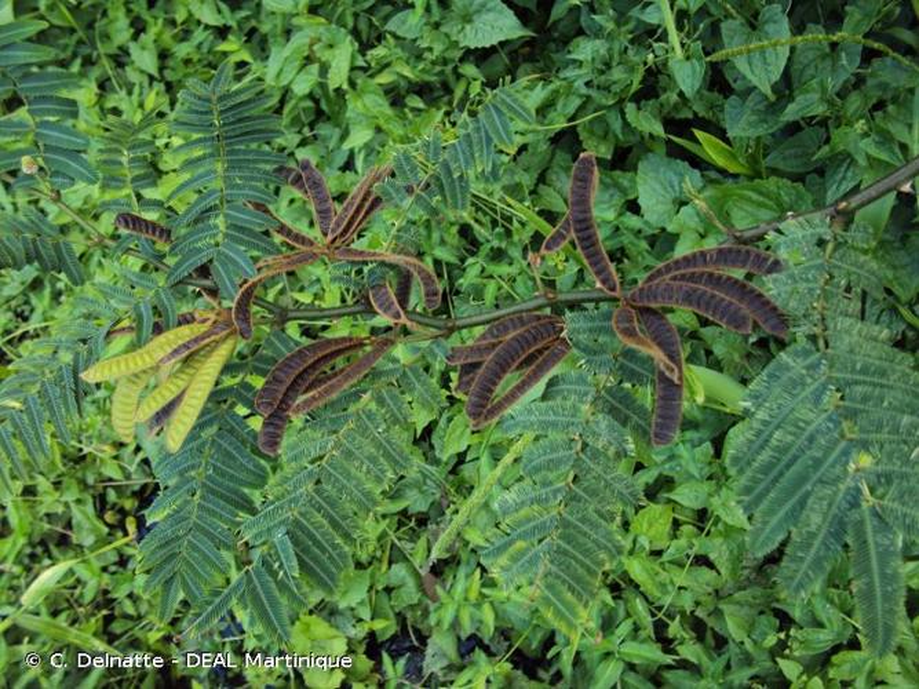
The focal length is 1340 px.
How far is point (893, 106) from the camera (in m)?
0.876
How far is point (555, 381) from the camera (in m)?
0.655
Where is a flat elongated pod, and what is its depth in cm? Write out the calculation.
Position in the image: (718, 262)
Endpoints: (648, 273), (780, 261)
Size in pixels = sqrt((780 - 648)^2 + (273 - 261)^2) = 133 px
True size: about 6.2 cm
Distance = focal length * true size / size in pixels = 1340 * 6.2 / 133 = 62.5 cm
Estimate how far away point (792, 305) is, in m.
0.606
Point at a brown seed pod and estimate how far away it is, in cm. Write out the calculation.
Position in the image: (589, 223)
Endpoints: (576, 160), (602, 290)
Size in pixels = sqrt((602 - 576)^2 + (290 - 160)^2) = 133 px
True size: about 6.3 cm
Distance = focal length * true size / size in pixels = 1340 * 6.3 / 133 = 63.5 cm
